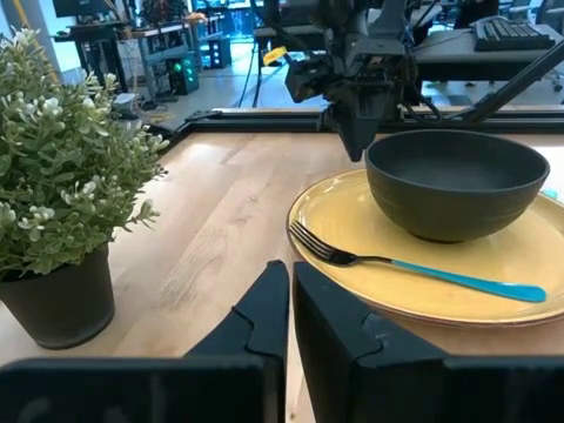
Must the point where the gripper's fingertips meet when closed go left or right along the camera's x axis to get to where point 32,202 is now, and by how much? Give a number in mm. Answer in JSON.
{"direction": "left", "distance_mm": 136}

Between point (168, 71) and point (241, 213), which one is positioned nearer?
point (241, 213)

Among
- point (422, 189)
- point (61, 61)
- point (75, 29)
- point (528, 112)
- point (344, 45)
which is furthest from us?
point (61, 61)

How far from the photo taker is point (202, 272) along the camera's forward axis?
0.350m

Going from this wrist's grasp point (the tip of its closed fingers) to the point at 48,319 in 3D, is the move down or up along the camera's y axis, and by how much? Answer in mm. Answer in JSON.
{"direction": "down", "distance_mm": 56}

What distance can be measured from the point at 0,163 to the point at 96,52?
14.504 ft

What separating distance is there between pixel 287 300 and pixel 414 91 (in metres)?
0.666

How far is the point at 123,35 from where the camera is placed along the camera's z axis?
149.35 inches

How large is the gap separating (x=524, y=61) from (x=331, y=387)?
100.6 cm

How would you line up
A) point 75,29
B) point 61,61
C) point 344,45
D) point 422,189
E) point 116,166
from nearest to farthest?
point 116,166, point 422,189, point 344,45, point 75,29, point 61,61

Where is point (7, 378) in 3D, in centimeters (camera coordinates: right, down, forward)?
(-2.5, 1.5, 3.3)

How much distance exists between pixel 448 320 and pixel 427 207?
90 mm

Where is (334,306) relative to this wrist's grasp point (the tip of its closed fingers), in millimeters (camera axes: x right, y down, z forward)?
(8, -1, -33)

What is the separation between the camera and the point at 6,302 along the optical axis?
0.240 meters

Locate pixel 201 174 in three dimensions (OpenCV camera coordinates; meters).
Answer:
(-0.118, -0.054, 0.547)

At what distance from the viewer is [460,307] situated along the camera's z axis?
0.289 metres

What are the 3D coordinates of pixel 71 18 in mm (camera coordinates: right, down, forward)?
(-2149, -1970, 3722)

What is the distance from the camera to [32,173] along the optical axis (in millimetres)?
189

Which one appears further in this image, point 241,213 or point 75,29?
point 75,29

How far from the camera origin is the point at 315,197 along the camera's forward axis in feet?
1.378

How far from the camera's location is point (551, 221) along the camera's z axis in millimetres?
367

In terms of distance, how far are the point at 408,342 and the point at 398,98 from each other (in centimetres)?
65.3

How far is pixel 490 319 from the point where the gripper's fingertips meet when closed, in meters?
0.215

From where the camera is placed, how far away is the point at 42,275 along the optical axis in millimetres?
229

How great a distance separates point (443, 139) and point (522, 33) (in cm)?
70.9

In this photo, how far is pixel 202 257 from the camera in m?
0.369

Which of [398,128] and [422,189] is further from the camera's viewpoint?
[398,128]
